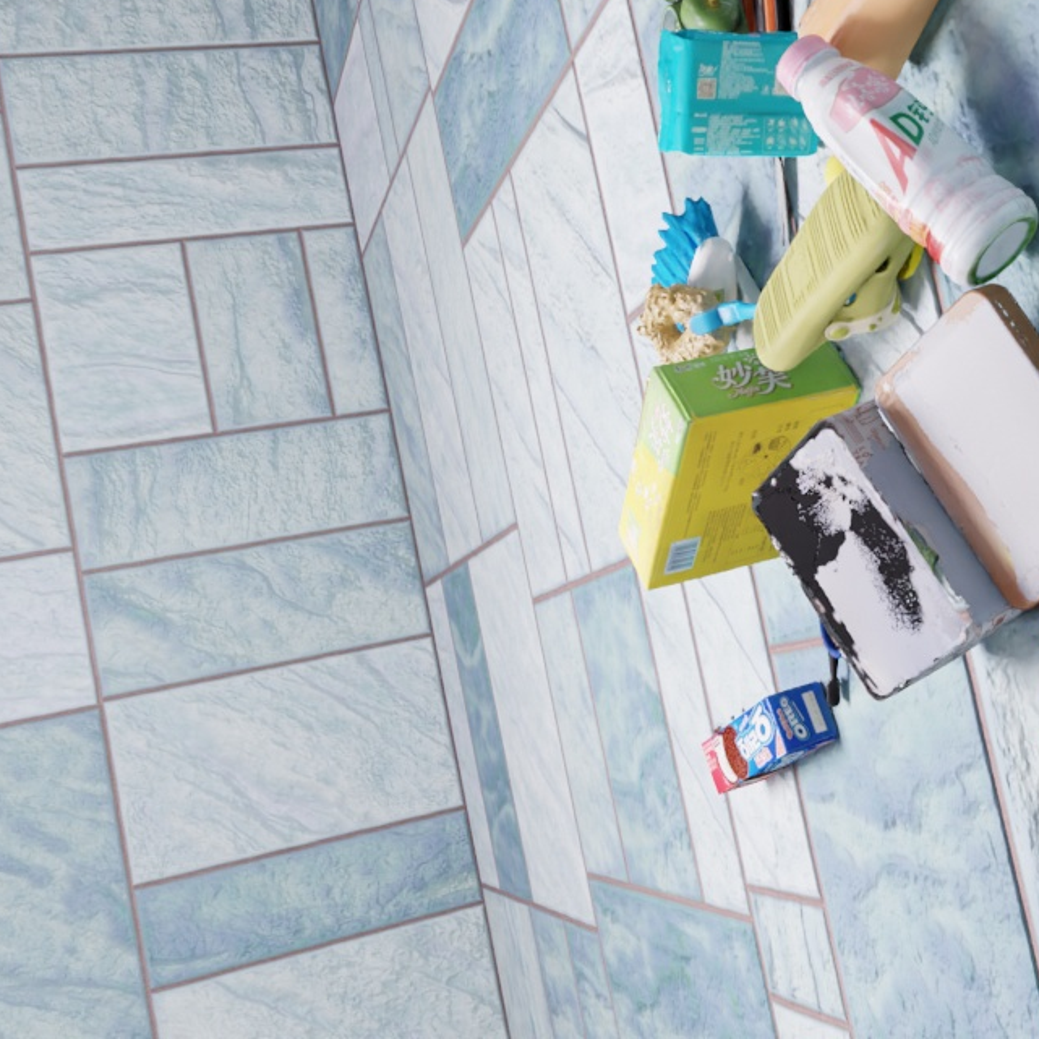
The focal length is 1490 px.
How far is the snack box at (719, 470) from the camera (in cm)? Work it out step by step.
Edge pixels: (739, 350), (739, 567)
Real size parallel to the image plane ≈ 17.8 cm
Apparent size = 567 - 350 = 217 px
Distance = focal length * real size / apparent size = 1490 * 17.8 / 217 = 122.2 cm
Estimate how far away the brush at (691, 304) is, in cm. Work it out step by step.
Edge pixels: (632, 318), (847, 333)
Real size parallel to the image plane ≈ 17.5 cm
Apparent size = sqrt((847 - 632)^2 + (333 - 318)^2) = 216 px
Distance = focal length * real size / apparent size = 1490 * 17.5 / 216 = 120.7 cm
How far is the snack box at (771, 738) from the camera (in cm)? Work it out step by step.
Edge pixels: (705, 762), (834, 703)
Real size parallel to the image plane ≈ 13.2 cm
Apparent size = sqrt((834 - 705)^2 + (762 - 703)^2) = 142 px
Distance = focal length * real size / apparent size = 1490 * 13.2 / 142 = 138.5 cm
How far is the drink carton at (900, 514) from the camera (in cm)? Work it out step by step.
Edge pixels: (871, 461), (941, 579)
Real size parallel to the image plane ≈ 10.0 cm
Apparent size = sqrt((941 - 871)^2 + (579 - 461)^2) = 137 px
Distance = focal length * real size / apparent size = 1490 * 10.0 / 137 = 108.8 cm
